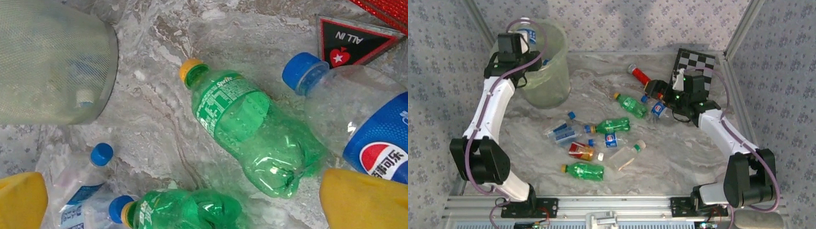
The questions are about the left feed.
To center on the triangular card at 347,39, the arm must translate right.
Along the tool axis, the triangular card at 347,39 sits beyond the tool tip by 14 centimeters.
